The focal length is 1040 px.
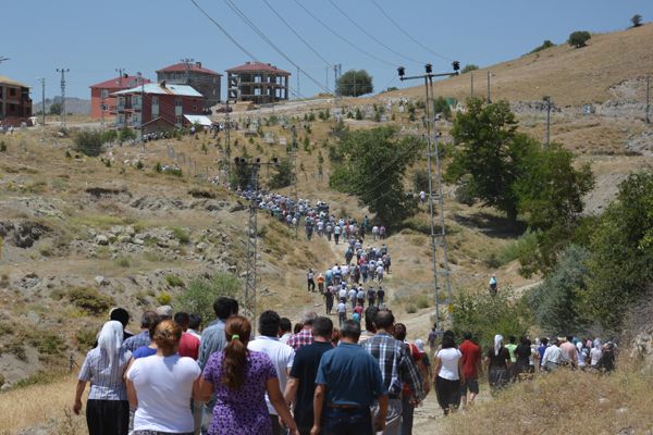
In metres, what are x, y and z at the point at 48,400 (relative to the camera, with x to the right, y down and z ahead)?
(-4.13, 2.72, 15.48)

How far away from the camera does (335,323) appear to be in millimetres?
41125

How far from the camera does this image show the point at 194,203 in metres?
59.9

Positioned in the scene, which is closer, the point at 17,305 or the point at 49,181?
the point at 17,305

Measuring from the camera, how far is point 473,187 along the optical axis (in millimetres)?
71812

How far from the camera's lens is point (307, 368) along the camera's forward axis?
8211 millimetres

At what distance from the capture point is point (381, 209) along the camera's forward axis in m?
68.4

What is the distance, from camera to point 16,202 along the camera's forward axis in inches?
1991

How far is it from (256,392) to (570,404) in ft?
20.7

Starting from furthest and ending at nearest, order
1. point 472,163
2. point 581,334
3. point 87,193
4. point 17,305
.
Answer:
point 472,163 > point 87,193 > point 17,305 > point 581,334

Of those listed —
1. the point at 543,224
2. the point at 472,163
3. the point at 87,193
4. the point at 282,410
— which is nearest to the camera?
the point at 282,410

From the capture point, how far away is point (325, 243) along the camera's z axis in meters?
57.9

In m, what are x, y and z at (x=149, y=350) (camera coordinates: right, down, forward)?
(-1.50, 1.13, 8.83)

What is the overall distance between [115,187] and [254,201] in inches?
1038

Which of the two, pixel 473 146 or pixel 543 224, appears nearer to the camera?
pixel 543 224

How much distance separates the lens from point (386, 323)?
9289 mm

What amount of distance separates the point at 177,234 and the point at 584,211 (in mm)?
25256

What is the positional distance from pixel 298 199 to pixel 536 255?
102ft

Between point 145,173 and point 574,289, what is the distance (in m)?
39.6

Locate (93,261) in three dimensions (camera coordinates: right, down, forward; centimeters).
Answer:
(-1018, 192, 4547)

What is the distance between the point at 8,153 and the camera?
67875 mm

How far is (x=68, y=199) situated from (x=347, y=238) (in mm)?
15353

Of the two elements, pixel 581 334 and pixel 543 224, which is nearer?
pixel 581 334
